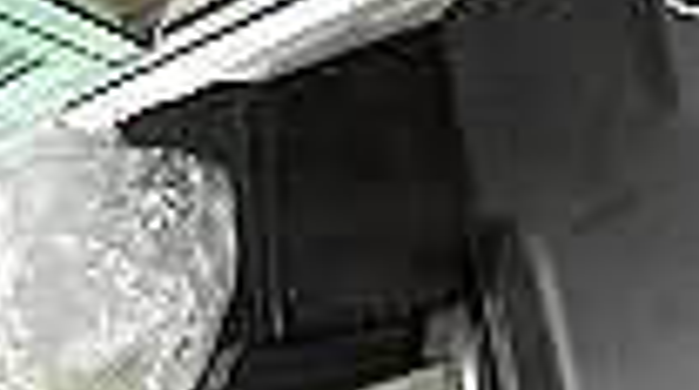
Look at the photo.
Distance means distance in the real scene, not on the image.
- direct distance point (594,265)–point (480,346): 0.095 m
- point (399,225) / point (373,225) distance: 0.024 m
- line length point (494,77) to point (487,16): 0.047 m
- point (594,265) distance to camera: 0.374 m
